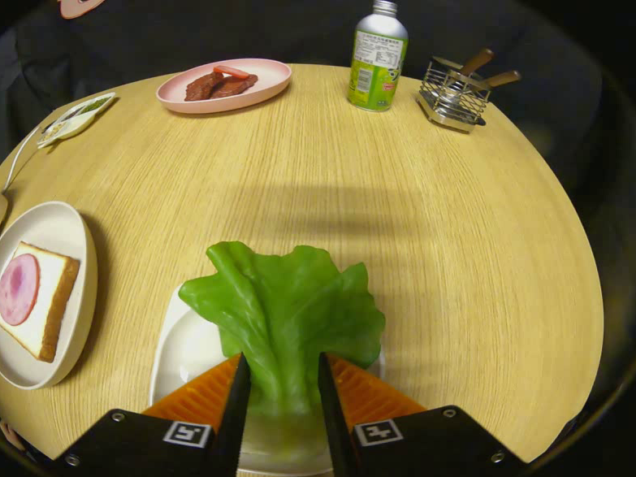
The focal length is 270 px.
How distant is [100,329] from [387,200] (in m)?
0.26

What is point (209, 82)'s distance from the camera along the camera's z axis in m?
0.28

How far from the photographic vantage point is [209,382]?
3.94 inches

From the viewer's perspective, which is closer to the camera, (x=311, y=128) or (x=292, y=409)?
(x=292, y=409)

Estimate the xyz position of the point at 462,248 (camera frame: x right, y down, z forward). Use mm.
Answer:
(125, 8, 207)

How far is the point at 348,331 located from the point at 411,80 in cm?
49.8

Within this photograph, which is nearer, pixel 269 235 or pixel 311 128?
pixel 269 235

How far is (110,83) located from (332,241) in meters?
0.90

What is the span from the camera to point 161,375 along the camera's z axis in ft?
0.39

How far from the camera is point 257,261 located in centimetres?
16.0

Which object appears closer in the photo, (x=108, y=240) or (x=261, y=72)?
(x=108, y=240)

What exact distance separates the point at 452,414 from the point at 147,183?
29.8 centimetres

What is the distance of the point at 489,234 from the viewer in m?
0.22

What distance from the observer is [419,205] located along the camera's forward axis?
0.738ft

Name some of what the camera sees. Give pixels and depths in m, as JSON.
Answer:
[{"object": "white tray", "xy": [180, 354], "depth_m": 0.135}, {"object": "lettuce leaf", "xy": [284, 314], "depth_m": 0.142}]

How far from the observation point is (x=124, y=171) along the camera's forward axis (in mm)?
229

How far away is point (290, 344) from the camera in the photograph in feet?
0.43

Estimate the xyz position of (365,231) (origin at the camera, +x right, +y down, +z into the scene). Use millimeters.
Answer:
(38, -7, 206)
